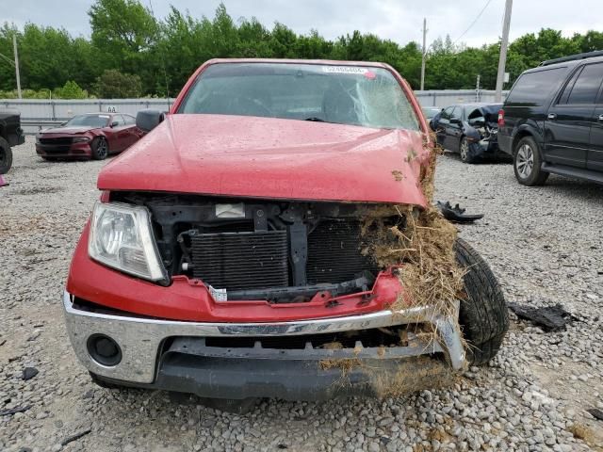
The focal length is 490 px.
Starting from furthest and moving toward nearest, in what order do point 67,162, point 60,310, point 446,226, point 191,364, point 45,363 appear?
point 67,162 > point 60,310 > point 45,363 > point 446,226 > point 191,364

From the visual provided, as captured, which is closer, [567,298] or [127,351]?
[127,351]

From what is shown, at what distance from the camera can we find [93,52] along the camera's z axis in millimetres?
56094

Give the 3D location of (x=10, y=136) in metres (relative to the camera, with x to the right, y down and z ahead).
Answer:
(-6.57, -2.03, 11.00)

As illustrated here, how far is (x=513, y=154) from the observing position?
8469 mm

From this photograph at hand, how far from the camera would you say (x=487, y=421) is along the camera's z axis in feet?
7.48

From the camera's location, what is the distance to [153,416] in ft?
7.63

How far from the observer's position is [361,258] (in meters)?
2.11

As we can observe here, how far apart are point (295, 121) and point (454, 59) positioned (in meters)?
60.1

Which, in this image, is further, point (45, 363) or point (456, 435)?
point (45, 363)

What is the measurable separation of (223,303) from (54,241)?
440 cm

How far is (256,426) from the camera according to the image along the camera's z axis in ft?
7.41

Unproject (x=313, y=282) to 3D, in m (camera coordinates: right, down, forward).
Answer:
(0.05, 0.24, 2.08)

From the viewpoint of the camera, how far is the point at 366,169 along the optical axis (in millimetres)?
2102

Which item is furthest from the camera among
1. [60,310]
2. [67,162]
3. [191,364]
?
[67,162]

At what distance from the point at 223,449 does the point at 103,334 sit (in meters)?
0.73

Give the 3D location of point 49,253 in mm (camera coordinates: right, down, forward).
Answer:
(-2604, 287, 5027)

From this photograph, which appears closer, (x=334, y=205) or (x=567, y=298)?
(x=334, y=205)

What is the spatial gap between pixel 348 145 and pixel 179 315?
118cm

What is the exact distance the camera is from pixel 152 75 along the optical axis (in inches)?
2067

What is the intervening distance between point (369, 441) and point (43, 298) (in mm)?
2852

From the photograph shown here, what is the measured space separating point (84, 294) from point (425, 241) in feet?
4.69

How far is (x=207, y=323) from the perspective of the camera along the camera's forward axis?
1.82 m
